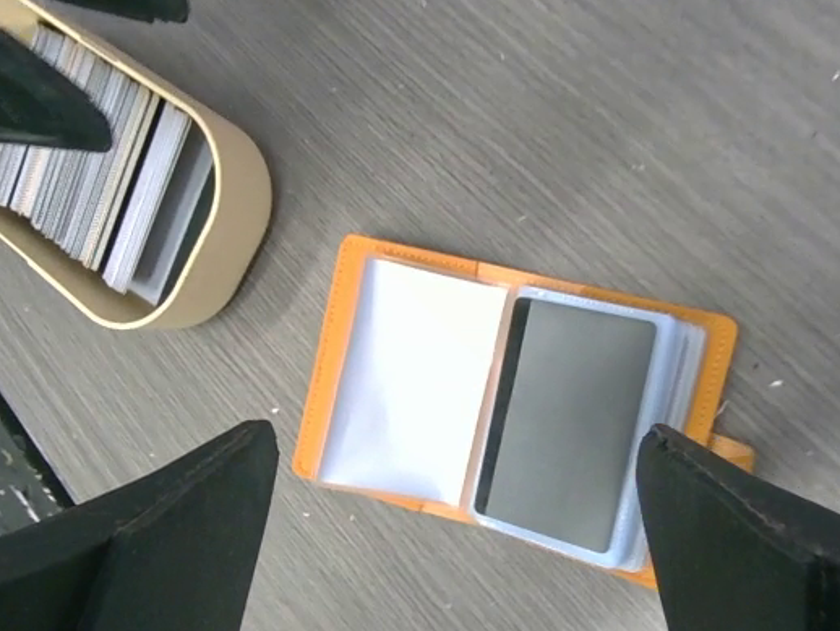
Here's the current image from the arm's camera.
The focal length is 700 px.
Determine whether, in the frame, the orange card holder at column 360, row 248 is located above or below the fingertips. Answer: Above.
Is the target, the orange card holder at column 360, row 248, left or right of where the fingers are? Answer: Left.
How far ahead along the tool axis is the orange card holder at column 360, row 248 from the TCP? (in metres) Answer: 0.130 m.
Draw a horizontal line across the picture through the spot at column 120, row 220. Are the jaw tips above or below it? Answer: Below.
